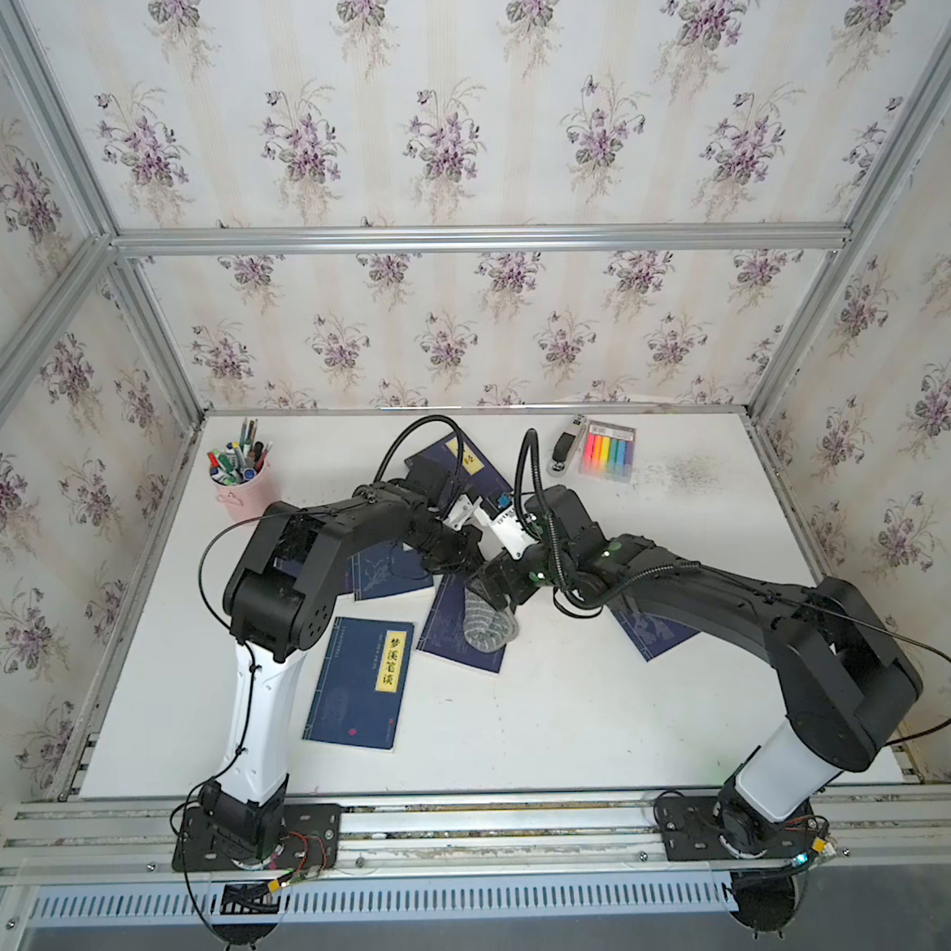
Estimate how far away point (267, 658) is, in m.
0.583
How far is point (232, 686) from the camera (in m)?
0.610
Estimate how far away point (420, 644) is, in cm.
90.3
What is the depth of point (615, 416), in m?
1.263
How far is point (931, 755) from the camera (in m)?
0.856
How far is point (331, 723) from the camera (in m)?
0.833
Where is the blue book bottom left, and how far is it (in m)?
(356, 700), 0.853 m
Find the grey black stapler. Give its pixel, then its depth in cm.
(563, 449), 110.4 cm
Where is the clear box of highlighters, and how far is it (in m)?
(607, 449), 1.163 m
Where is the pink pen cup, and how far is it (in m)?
(243, 473), 0.987 m
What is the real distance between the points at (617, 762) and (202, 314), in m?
1.015
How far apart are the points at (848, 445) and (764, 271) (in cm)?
33.8
